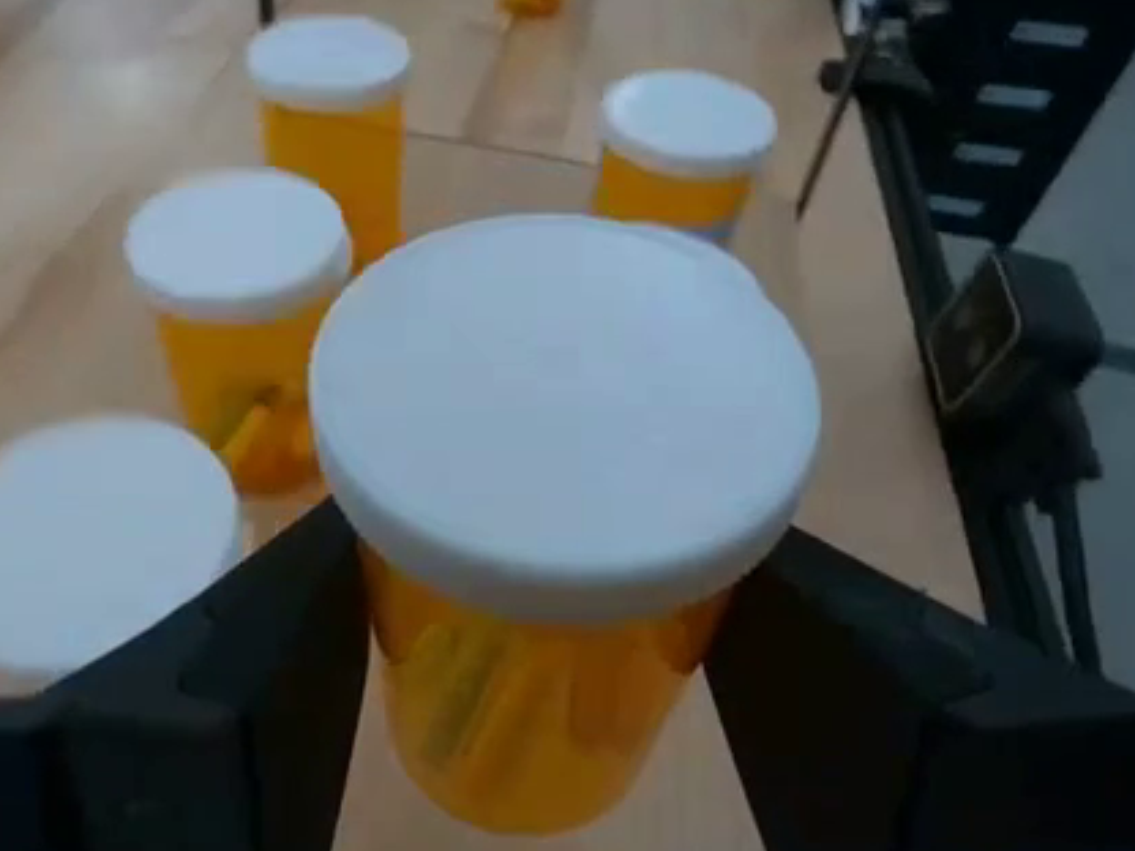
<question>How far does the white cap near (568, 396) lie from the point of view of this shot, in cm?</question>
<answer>7.8 centimetres</answer>
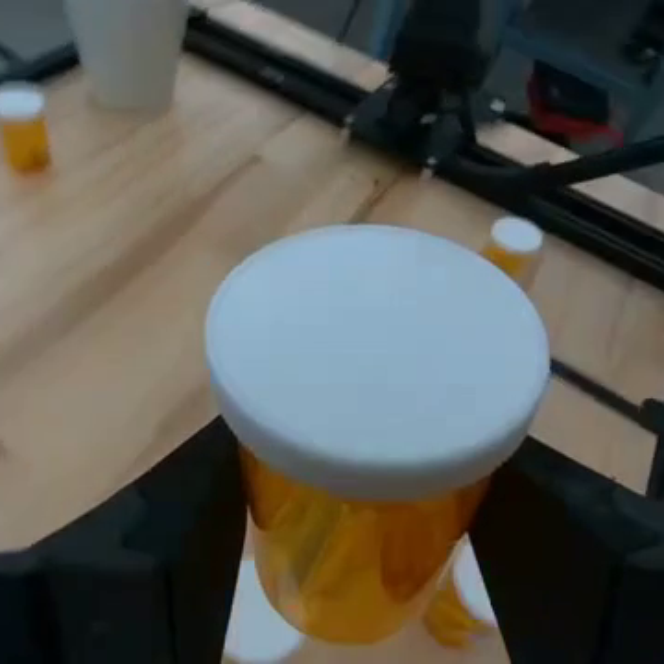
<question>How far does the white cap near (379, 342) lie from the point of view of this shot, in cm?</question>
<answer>8.0 centimetres</answer>
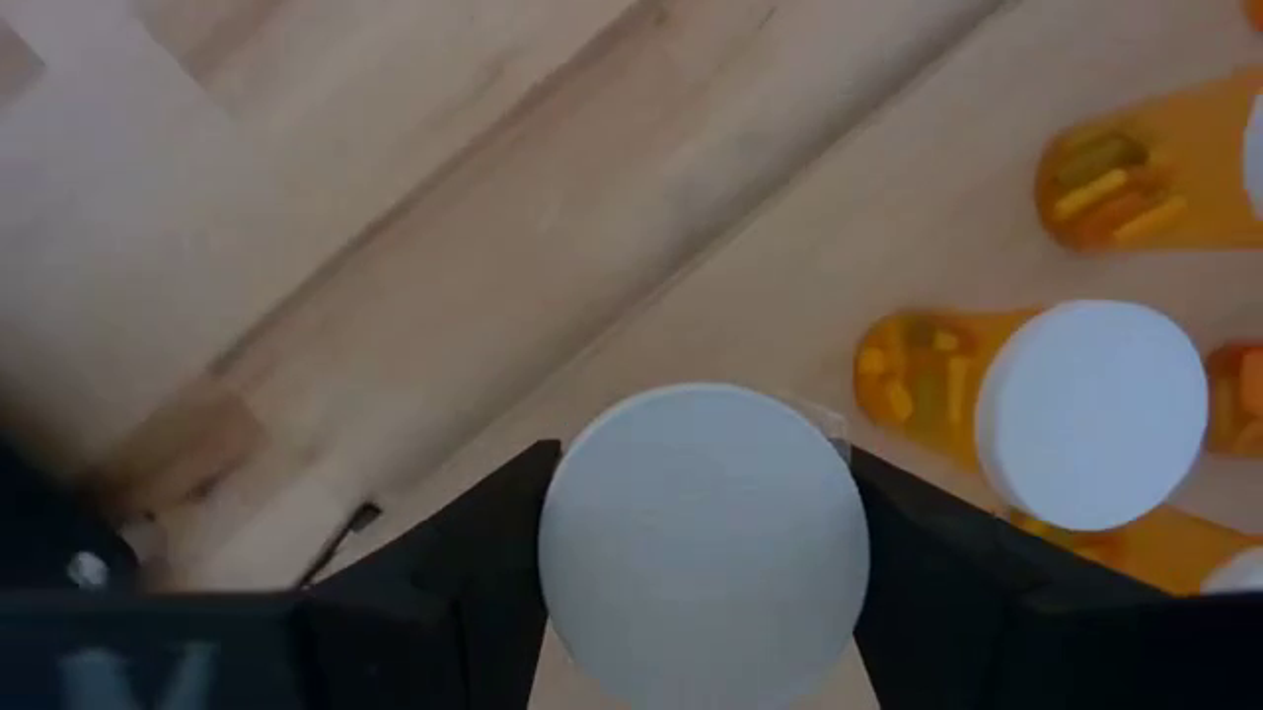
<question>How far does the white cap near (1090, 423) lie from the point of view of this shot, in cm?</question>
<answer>12.5 centimetres</answer>
